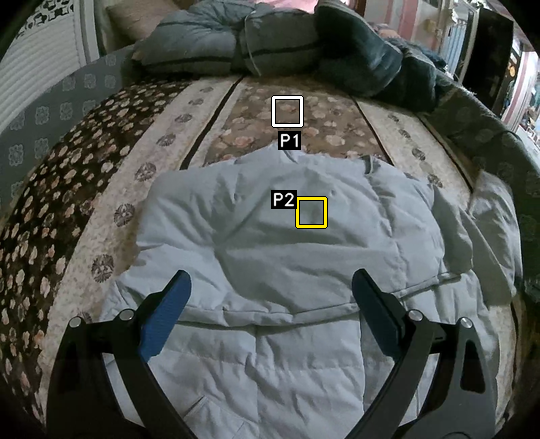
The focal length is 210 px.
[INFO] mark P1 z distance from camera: 49 centimetres
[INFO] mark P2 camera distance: 21 centimetres
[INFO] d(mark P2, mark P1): 38 centimetres
